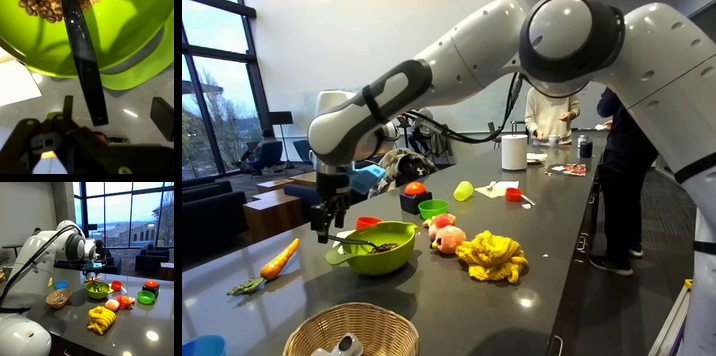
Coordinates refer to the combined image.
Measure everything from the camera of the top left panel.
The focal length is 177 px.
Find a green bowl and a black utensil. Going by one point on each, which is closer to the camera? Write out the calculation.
Green bowl: at (119, 82), depth ≈ 19.2 cm
Black utensil: at (87, 65), depth ≈ 17.0 cm
Comparison: 17.0 < 19.2
Closer to the camera: black utensil
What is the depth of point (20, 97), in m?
0.308
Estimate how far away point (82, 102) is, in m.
0.317
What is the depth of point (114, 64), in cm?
17.4
